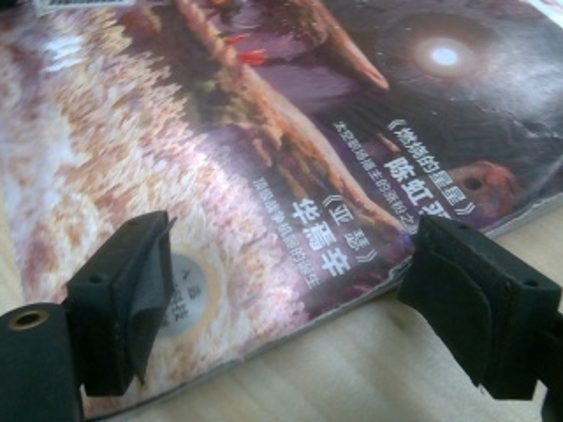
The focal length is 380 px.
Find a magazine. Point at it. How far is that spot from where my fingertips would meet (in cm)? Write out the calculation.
Where the fingertips would meet: pixel (286, 233), depth ≈ 11.2 cm
Magazine: pixel (296, 120), depth ≈ 11.6 cm
Forward = object depth - fingertip depth = 11.6 - 11.2 = 0.4 cm
Right of the fingertips ≈ 0.3 cm
Down from the fingertips ≈ -3.4 cm
Distance = √(forward² + right² + down²) = √(0.4² + 0.3² + (-3.4)²) = 3.4 cm
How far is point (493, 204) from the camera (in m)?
0.105
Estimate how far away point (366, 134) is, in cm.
11.2
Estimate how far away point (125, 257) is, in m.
0.071
